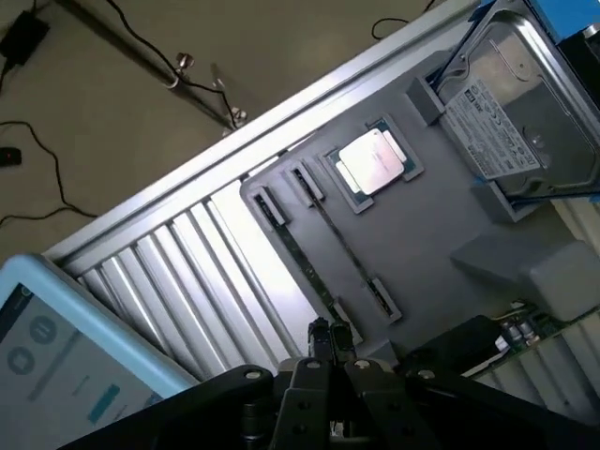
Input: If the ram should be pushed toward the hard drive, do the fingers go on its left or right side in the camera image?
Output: left
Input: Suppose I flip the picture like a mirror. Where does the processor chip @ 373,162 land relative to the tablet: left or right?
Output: left
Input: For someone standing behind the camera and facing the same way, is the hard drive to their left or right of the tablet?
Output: right
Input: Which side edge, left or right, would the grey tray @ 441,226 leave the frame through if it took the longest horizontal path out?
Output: left
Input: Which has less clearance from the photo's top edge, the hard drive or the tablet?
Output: the hard drive
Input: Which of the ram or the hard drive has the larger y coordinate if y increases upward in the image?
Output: the hard drive
